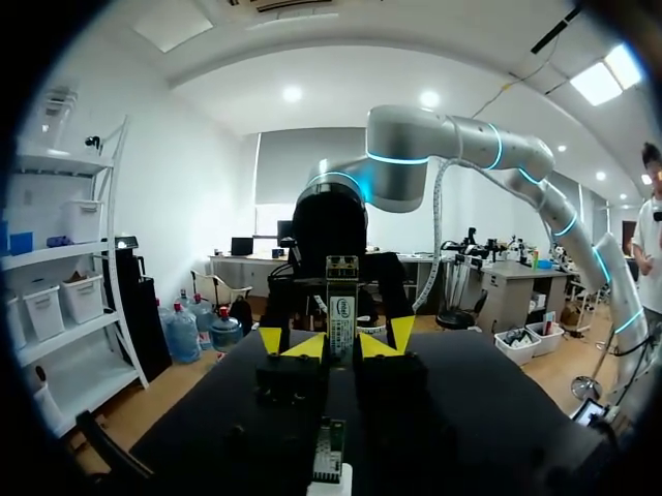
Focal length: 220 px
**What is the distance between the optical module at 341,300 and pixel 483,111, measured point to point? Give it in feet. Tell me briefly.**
9.2 ft or so.

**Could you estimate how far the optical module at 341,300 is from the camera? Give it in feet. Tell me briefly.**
0.3 ft or so.

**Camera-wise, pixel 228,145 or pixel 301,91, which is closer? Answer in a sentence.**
That's pixel 301,91.

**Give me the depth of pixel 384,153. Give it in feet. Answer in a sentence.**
The depth is 0.9 ft.

